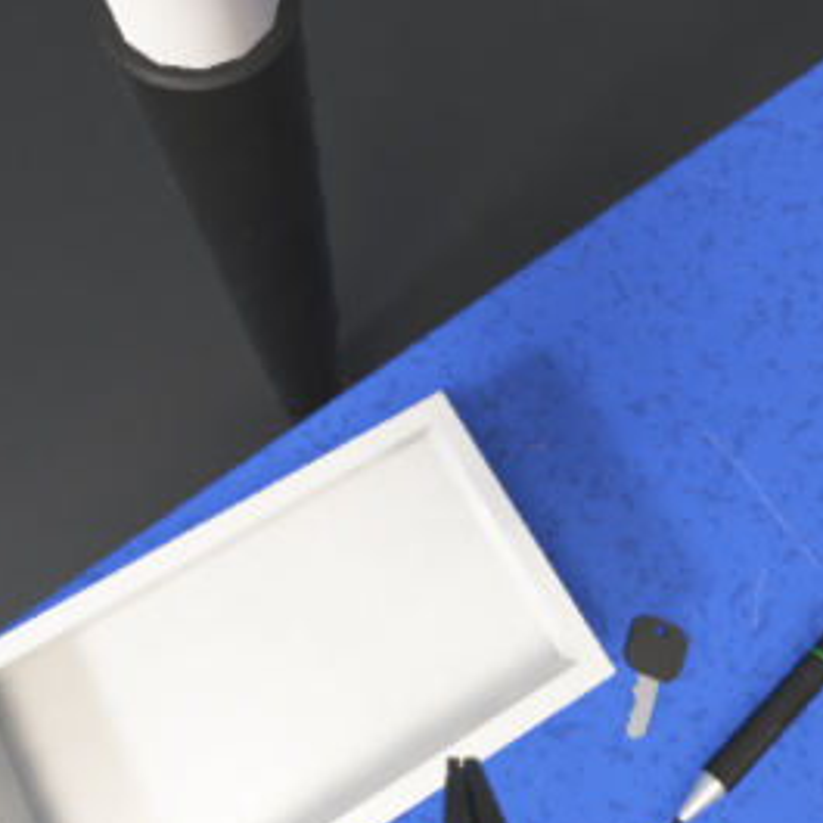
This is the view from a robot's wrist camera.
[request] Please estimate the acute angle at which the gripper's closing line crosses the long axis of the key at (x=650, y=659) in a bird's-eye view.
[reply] 68°
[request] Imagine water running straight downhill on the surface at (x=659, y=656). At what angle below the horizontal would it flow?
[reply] 0°
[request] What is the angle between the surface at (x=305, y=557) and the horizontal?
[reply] 0°
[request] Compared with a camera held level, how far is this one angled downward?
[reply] 75°
